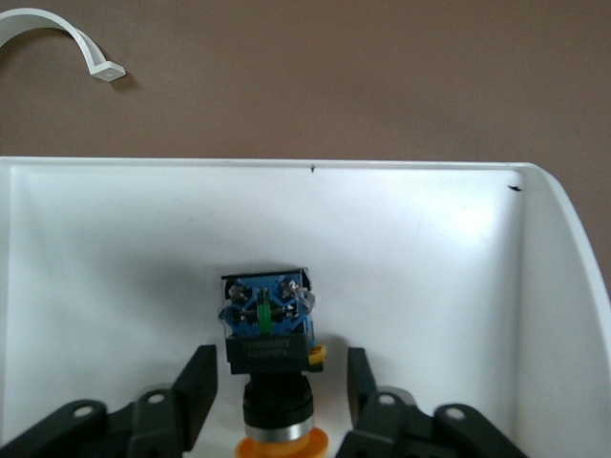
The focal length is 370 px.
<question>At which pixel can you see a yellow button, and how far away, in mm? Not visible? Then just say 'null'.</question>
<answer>(267,334), 148mm</answer>
